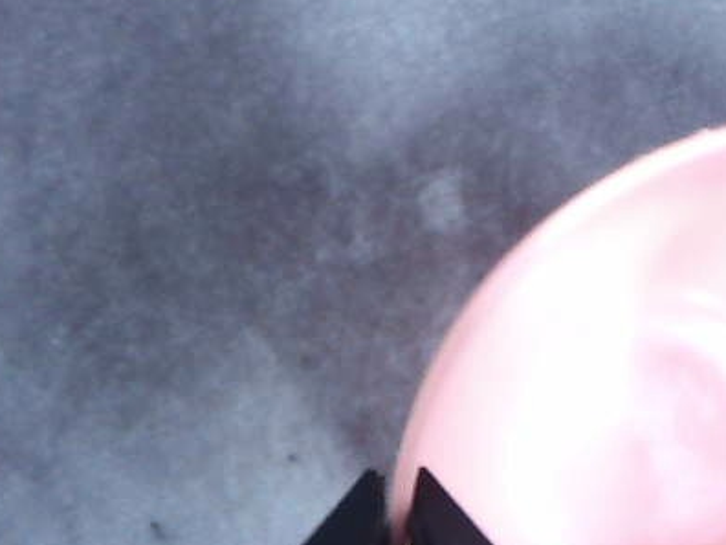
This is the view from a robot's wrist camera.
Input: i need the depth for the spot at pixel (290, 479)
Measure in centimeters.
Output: 16.5 centimeters, roughly.
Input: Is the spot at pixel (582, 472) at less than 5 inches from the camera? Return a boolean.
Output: False
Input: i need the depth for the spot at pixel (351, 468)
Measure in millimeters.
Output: Roughly 166 millimeters.
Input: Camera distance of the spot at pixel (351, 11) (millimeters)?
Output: 171 millimeters.
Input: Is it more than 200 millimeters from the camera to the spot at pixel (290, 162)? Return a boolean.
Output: False
